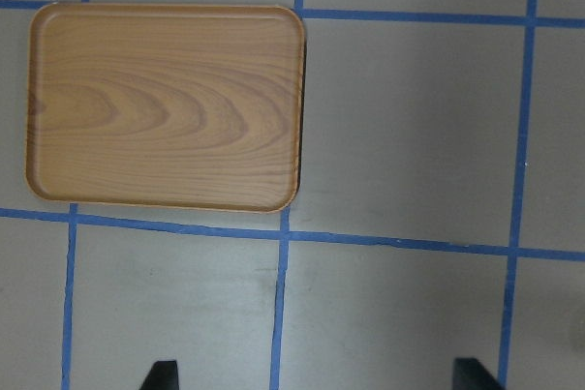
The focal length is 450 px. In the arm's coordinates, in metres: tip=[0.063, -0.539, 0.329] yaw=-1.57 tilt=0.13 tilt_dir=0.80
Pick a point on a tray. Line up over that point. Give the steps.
Tray: pixel (166, 105)
Going straight down, the gripper lands at: (317, 256)
Offset right in the picture ≈ -0.165 m
Offset up in the picture ≈ 0.167 m
Picture right, in the arm's axes = (cos(yaw), sin(yaw)) = (cos(-1.57), sin(-1.57)) = (0.001, -1.000)
Picture up, in the arm's axes = (-sin(yaw), cos(yaw)) = (1.000, 0.001)
Move = offset right × picture right + offset up × picture up = -0.165 × (0.001, -1.000) + 0.167 × (1.000, 0.001) = (0.167, 0.165) m
Target = tip + move = (0.063, -0.539) + (0.167, 0.165) = (0.230, -0.374) m
Length of the move = √(0.167² + 0.165²) = 0.235 m
Lined up already (within 0.02 m)? 0.235 ≥ 0.02, so no
